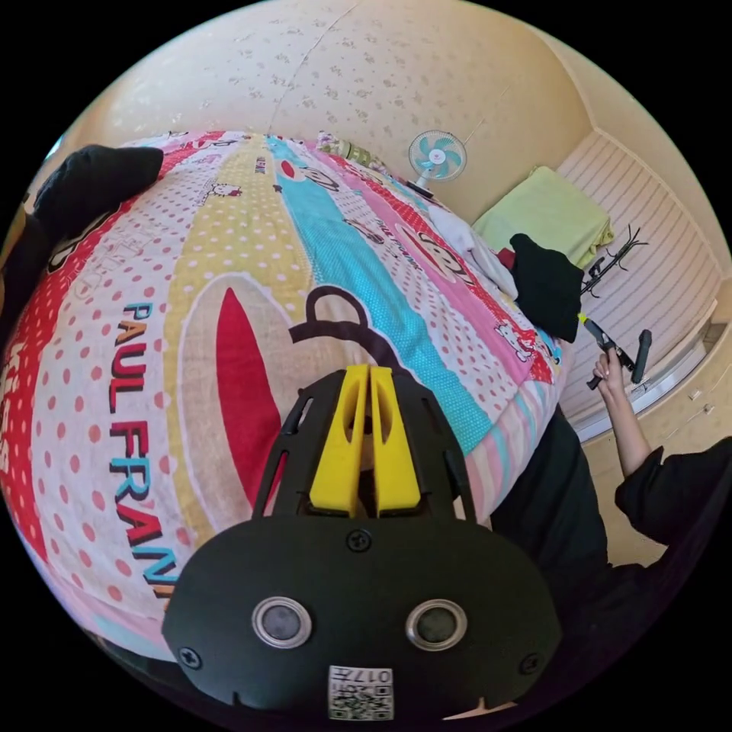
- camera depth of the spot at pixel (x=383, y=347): 6.7 inches
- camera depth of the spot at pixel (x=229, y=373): 3.9 inches
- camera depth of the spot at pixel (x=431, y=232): 20.6 inches
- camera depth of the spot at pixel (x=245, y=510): 3.0 inches
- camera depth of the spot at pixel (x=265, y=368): 4.4 inches
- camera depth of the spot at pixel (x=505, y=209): 60.5 inches
